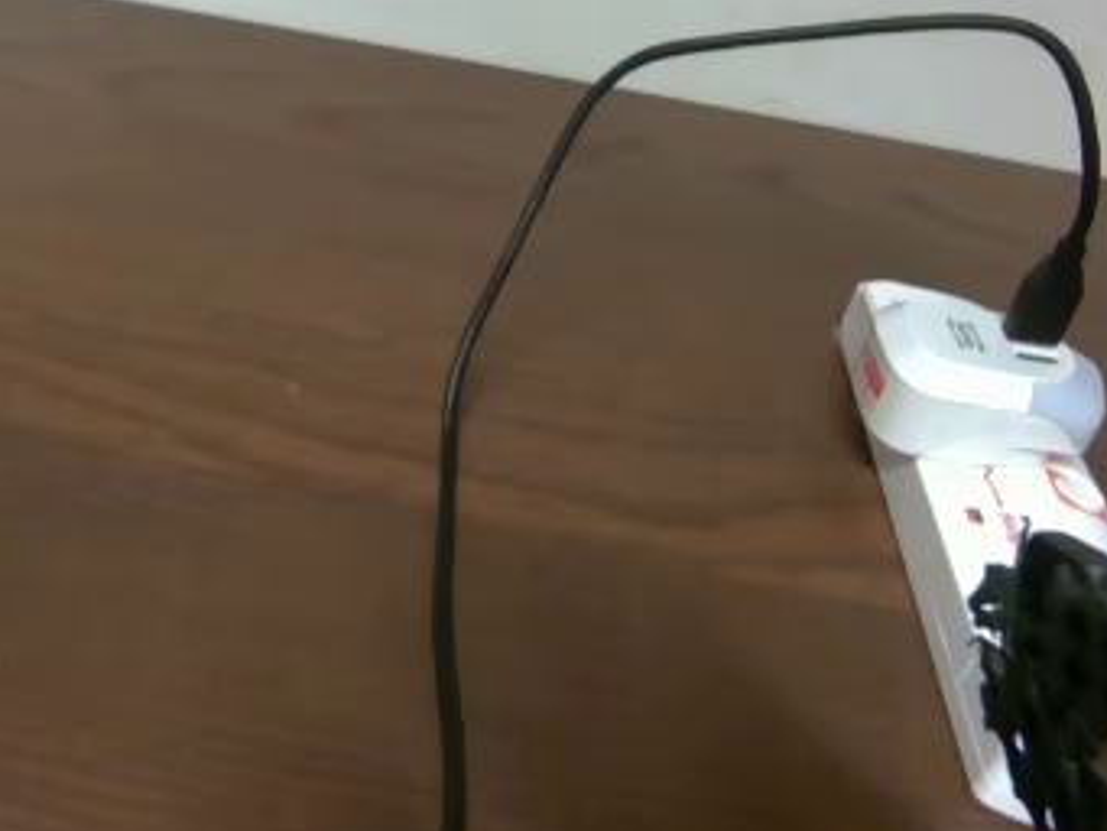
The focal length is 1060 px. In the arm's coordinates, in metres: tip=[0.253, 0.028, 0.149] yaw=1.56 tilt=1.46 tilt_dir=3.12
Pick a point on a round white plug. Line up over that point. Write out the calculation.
Round white plug: pixel (975, 358)
Going straight down, the gripper lands: below the image
Offset right in the image ~ 0.167 m
Offset up in the image ~ 0.194 m
Image right, in the arm's axes = (cos(yaw), sin(yaw)) = (cos(1.56), sin(1.56)) = (0.011, 1.000)
Image up, in the arm's axes = (-sin(yaw), cos(yaw)) = (-1.000, 0.011)
Move = offset right * image right + offset up * image up = 0.167 * (0.011, 1.000) + 0.194 * (-1.000, 0.011) = (-0.192, 0.169) m
Goal = tip + move = (0.253, 0.028) + (-0.192, 0.169) = (0.061, 0.197) m
Distance to move = sqrt((-0.192)**2 + 0.169**2) = 0.256 m
Lined up before moving (within 0.02 m)? 0.256 >= 0.02, so no
